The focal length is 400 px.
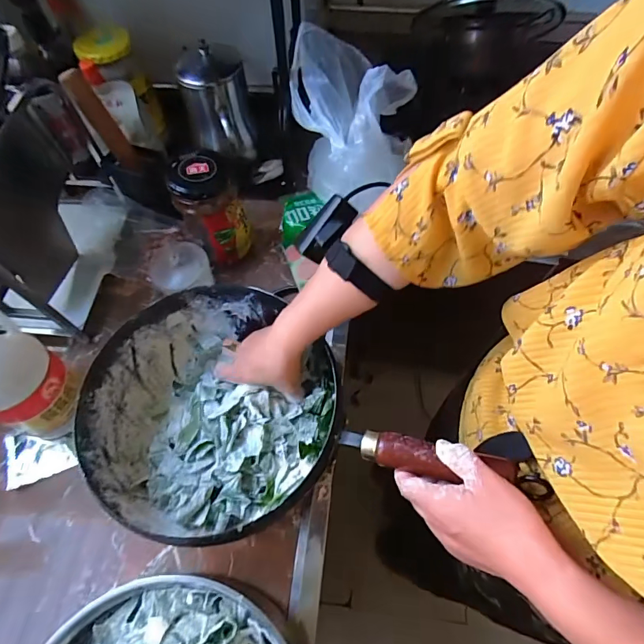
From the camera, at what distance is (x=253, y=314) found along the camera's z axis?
53.0 centimetres

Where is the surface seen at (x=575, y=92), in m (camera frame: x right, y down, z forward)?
(0.131, -0.118, 0.207)

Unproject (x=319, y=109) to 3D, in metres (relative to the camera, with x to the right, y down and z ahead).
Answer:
(-0.003, -0.281, 0.532)

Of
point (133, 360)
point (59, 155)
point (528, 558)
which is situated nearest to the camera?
point (528, 558)

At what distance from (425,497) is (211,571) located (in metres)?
0.262

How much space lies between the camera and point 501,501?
29.0 centimetres

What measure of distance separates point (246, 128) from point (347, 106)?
17.3cm

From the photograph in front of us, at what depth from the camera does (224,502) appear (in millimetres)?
419

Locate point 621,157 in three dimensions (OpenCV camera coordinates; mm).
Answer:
(139, -76, 186)

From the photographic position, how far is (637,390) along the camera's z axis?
8.50 inches

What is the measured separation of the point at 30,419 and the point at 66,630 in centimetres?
21.0

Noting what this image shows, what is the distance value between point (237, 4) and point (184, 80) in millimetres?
121

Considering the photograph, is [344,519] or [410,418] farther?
[410,418]

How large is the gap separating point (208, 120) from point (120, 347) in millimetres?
355

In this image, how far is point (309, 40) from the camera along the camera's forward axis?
54.1 cm

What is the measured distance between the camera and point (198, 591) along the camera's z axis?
359mm

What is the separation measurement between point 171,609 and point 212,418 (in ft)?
0.574

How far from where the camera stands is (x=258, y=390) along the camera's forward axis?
0.463 meters

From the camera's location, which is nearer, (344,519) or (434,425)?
(434,425)

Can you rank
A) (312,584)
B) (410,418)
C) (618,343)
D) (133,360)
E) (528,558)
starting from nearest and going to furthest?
1. (618,343)
2. (528,558)
3. (312,584)
4. (133,360)
5. (410,418)

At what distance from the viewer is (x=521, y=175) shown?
0.247m

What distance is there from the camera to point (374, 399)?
1.316 meters

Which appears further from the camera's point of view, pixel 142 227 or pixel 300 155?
pixel 300 155
